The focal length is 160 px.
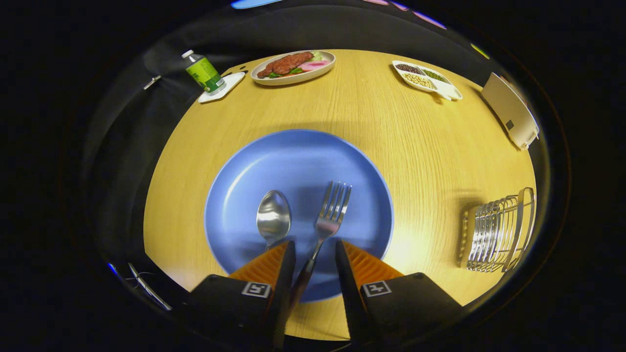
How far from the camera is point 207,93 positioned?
32.4 centimetres

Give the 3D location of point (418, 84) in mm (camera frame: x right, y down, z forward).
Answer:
(192, -211, 198)

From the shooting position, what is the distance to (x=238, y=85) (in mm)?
322

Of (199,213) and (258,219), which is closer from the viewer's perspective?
(258,219)

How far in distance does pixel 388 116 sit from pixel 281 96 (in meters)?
0.198

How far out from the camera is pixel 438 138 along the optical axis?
0.563 ft

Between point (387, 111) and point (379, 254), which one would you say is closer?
point (379, 254)

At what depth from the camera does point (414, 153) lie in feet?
0.563

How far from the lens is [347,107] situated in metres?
0.218

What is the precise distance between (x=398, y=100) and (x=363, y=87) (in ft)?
0.233

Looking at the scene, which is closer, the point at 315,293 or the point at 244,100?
the point at 315,293

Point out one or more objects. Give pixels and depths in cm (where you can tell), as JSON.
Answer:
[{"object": "white box", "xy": [511, 110]}, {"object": "metal fork", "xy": [330, 212], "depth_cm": 15.7}, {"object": "divided white dish", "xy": [426, 77]}, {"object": "blue plate", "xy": [293, 156], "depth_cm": 18.9}, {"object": "white coaster", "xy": [230, 81], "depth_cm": 32.8}, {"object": "green-labelled bottle", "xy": [205, 73]}]

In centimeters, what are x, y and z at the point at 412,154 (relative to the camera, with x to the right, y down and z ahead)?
(11.9, -4.0, 17.2)

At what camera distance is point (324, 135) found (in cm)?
16.6

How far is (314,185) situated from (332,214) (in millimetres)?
42

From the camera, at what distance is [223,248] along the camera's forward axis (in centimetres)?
15.4

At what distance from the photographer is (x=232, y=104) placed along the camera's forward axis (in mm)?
286

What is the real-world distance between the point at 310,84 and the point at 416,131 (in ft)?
0.731
